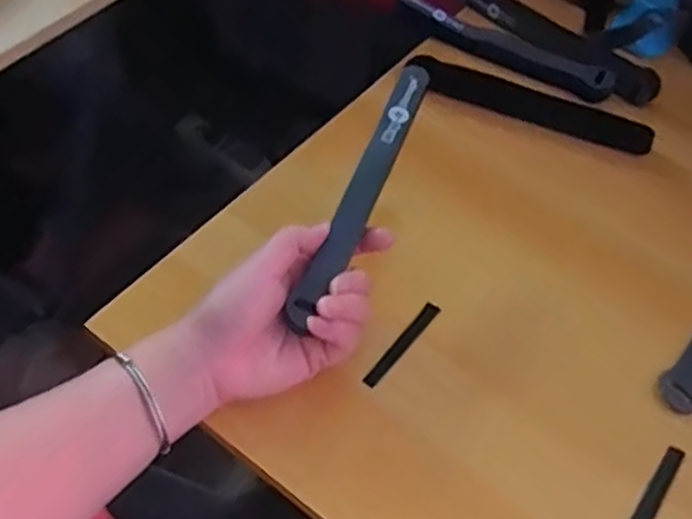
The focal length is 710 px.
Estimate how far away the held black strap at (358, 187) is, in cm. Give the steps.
Endpoints: (424, 69), (292, 330)
Real size ≈ 18.4 cm
Size in the image = √((424 - 292)² + (330 - 69)²) = 292 px
Depth = focal length · real size / size in the image = 710 · 18.4 / 292 = 44.7 cm
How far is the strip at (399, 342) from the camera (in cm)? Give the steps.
Endpoints: (435, 305), (366, 385)
Real size ≈ 6.4 cm
Size in the image = √((435 - 366)² + (385 - 305)²) = 106 px
Depth = focal length · real size / size in the image = 710 · 6.4 / 106 = 42.9 cm
